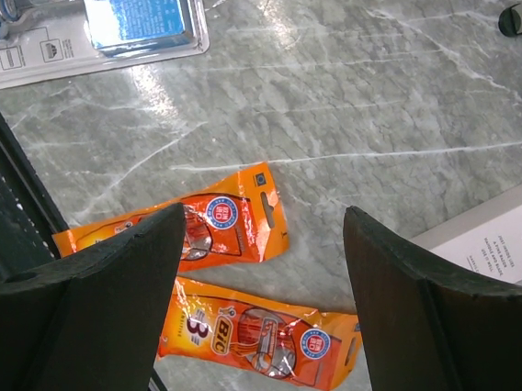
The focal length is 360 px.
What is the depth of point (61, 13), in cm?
27.9
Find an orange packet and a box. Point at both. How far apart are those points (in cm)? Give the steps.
Orange packet: at (299, 345), depth: about 29.8 cm
Box: at (504, 240), depth: about 27.2 cm
Difference across the image: about 18.0 cm
Depth difference = 29.8 - 27.2 = 2.6 cm
Total distance = sqrt(difference across the image^2 + depth difference^2) = sqrt(18.0^2 + 2.6^2) = 18.2 cm
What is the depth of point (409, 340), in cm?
7.5
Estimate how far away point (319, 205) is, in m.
0.30
